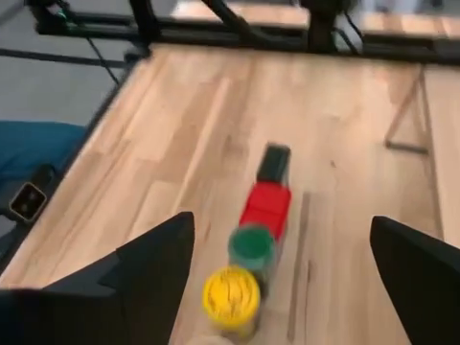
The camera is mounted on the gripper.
Do we move right or left to line up with the lid at (231, 291)?
A. left B. right
Answer:
A. left
Along the approach direction, how far is the lid at (231, 291) past the fingertips?
A. 0.11 m B. 0.06 m
Answer:
A. 0.11 m
